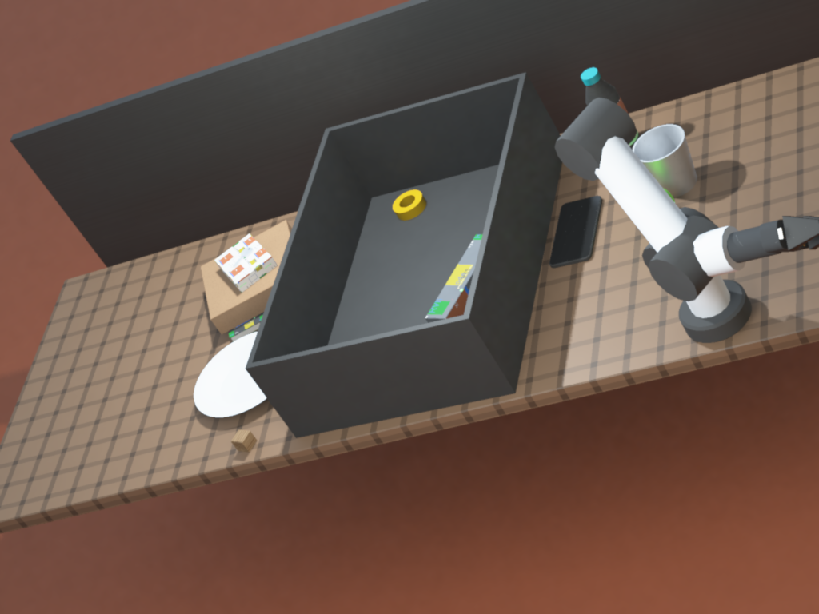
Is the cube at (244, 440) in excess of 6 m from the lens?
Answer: No.
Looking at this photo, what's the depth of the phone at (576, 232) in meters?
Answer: 3.25
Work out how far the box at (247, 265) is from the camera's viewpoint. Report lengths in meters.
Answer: 3.51
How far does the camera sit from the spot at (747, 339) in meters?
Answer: 2.89
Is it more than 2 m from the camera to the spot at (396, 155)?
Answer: Yes.
